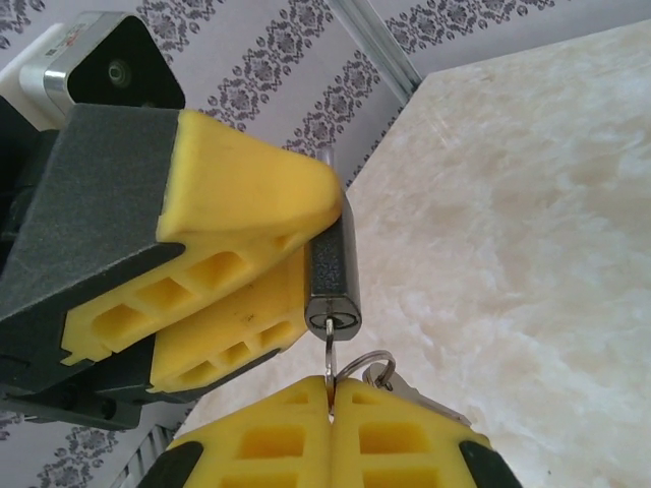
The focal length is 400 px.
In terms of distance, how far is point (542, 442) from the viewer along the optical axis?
0.263 meters

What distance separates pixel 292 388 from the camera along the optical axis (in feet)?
0.271

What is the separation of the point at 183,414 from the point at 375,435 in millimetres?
659

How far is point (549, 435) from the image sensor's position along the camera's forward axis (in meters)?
0.263

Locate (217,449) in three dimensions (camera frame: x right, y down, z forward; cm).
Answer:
(-1.7, 3.1, 6.2)

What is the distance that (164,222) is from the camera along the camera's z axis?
0.072 m

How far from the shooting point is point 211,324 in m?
0.109

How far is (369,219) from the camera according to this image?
1.814 feet

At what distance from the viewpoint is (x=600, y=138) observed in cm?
36.9

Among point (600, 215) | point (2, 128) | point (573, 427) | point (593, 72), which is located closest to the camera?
point (2, 128)

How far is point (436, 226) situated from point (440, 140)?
154 mm

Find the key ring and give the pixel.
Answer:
[368, 360]

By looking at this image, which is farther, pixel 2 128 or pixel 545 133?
pixel 545 133

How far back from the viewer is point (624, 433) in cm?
23.8

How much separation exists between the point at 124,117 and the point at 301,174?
4.2cm

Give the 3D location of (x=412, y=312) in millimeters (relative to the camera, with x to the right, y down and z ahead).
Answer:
(88, 65, 406)

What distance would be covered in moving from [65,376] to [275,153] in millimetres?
67

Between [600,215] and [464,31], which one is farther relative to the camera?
[464,31]
